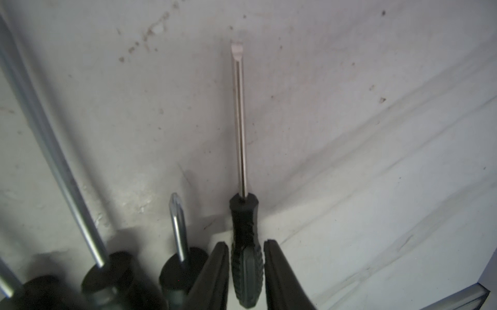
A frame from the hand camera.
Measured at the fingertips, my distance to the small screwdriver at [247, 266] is 9 millimetres.
